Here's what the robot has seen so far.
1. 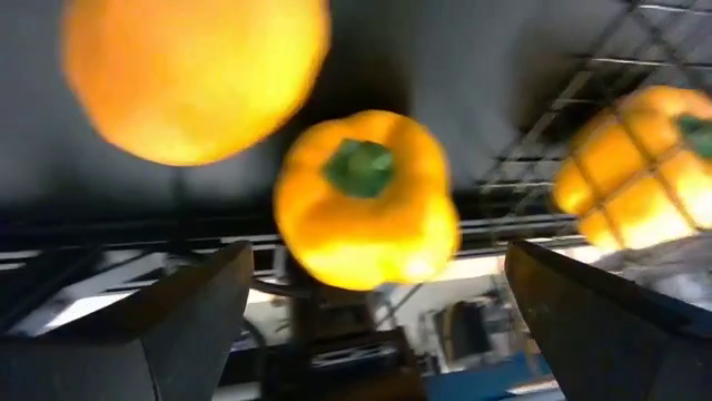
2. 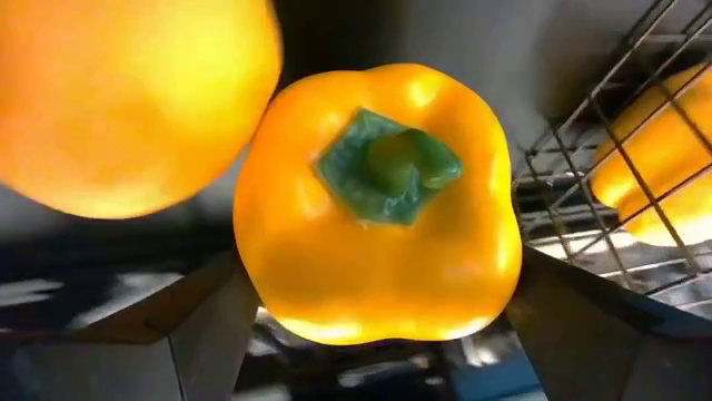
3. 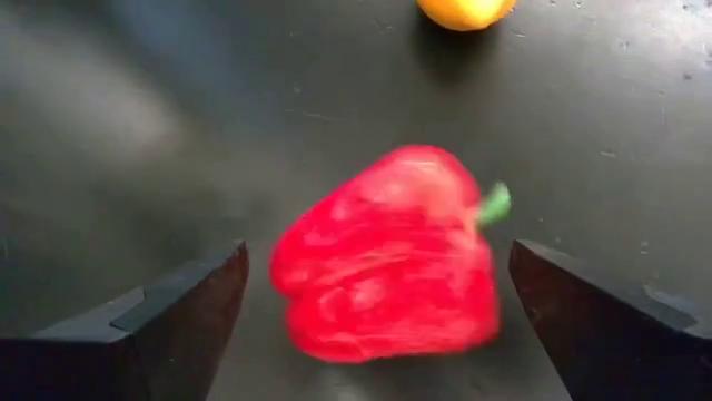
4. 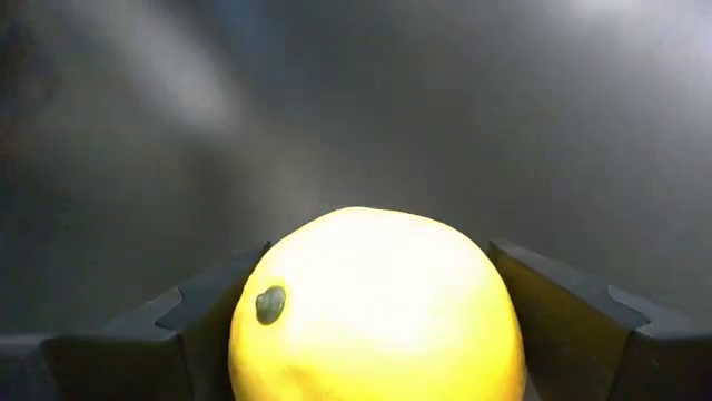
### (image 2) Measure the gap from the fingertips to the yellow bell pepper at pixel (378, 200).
about 1.4 inches

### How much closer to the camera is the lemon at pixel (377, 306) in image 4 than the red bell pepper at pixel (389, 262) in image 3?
1.8 inches

